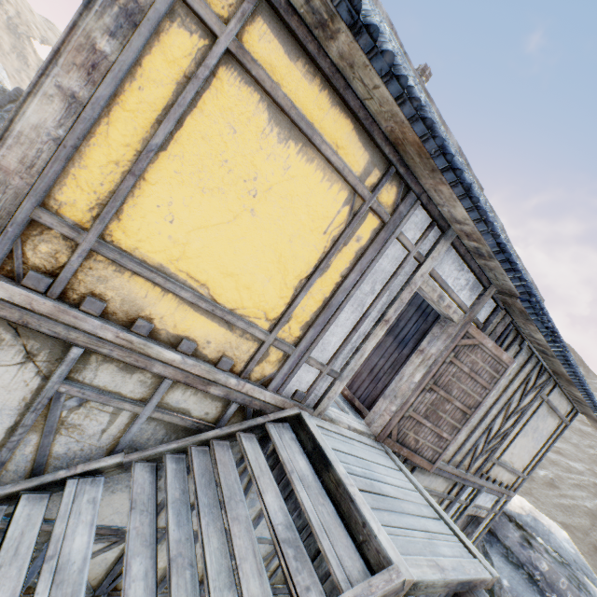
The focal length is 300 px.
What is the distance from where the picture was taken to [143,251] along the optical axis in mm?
2402

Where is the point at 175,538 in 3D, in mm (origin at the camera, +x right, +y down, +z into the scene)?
(-913, 1787, 2221)

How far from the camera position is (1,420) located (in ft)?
7.77

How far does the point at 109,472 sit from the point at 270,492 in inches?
58.3

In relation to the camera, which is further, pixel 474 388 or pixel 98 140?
pixel 474 388

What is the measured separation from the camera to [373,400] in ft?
18.3

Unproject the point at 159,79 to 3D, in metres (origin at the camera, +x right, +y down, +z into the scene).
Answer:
(-0.97, -1.52, 2.08)

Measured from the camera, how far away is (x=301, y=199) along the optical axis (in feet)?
9.17

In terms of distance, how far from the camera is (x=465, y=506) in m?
6.90

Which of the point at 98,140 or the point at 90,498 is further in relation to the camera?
the point at 90,498

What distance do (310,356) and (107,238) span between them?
7.47 feet

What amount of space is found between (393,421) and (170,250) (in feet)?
12.6

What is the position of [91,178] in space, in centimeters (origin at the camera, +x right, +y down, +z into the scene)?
(-146, -85, 211)

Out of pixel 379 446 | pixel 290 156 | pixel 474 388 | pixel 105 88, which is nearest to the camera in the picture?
pixel 105 88

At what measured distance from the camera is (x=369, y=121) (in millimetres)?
2760

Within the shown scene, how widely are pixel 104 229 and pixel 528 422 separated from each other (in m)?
8.59

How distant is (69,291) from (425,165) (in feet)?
10.4

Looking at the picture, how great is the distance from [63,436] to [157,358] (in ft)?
3.36

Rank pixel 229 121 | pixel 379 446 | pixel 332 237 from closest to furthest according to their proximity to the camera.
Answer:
pixel 229 121
pixel 332 237
pixel 379 446

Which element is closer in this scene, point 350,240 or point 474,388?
point 350,240

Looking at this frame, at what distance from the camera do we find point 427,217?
11.5 feet

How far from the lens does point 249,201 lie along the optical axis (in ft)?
8.56

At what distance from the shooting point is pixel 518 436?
6699 mm
